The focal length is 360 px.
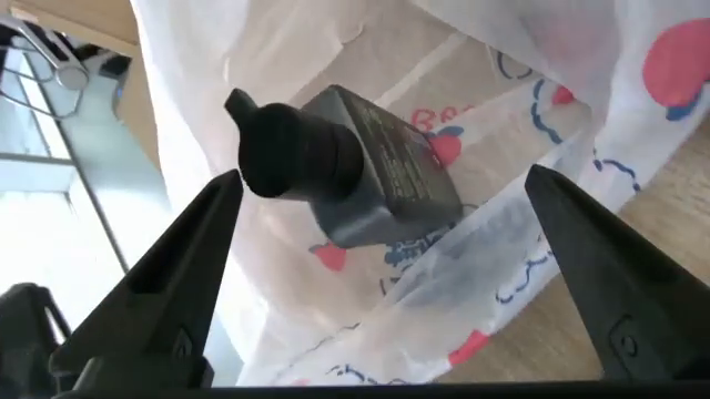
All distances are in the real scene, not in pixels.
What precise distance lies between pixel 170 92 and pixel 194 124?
0.016 m

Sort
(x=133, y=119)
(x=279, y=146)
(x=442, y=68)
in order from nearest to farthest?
(x=279, y=146) < (x=442, y=68) < (x=133, y=119)

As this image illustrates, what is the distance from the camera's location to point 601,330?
87 mm

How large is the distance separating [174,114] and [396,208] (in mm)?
103

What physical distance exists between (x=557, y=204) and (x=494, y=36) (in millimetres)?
131

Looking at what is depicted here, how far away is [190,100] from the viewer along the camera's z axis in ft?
0.522

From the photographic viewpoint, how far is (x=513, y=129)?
191mm

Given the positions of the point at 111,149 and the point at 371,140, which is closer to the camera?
the point at 371,140

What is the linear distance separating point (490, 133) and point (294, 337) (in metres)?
0.167

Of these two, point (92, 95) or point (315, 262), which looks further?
point (92, 95)

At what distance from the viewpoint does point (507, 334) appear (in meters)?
0.186

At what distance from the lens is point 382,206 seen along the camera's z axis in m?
0.127

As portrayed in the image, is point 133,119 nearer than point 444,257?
No

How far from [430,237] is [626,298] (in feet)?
0.441

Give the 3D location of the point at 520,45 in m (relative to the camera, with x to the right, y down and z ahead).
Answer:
(0.085, -0.078, 0.186)

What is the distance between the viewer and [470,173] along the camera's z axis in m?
0.203

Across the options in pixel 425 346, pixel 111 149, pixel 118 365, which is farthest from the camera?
pixel 111 149

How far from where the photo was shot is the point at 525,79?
0.613ft

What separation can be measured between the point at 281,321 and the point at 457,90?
6.90 inches

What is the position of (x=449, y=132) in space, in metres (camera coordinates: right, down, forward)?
(0.056, -0.038, 0.214)

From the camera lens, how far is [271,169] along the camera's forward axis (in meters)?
0.112

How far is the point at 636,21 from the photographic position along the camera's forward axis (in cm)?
10.9

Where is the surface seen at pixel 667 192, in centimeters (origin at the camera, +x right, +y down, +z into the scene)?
(13.4, -0.2, 15.6)
